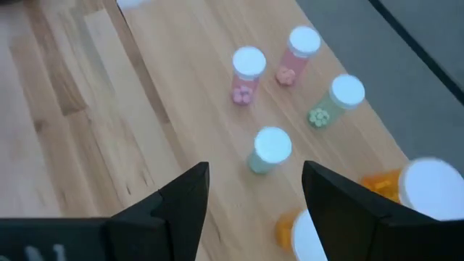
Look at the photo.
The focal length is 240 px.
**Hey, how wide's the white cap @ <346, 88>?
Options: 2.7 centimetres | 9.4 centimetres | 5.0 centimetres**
2.7 centimetres

